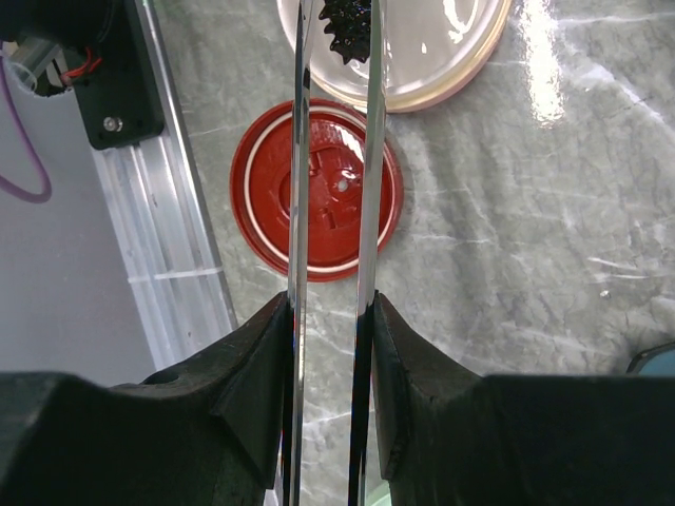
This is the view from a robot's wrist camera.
**the depth at point <565, 280>? No need to be exact. Don't use digits.**
Twenty-four centimetres

**Is it point <435, 234> or point <180, 202> that's closer to the camera?**
Point <435, 234>

**How far does point <642, 35> sit from point <435, 234>? No need to be exact. Don't use digits.**
Fifteen centimetres

**the depth at point <642, 35>? No need to be exact. Don't use digits.**
Twenty-one centimetres

**quick q: point <401, 277> under 60 centimetres from the cam? Answer yes or no.**
Yes

**Quick one: depth of point <172, 383>? No need to be exact. Don't use digits.**
Seven centimetres

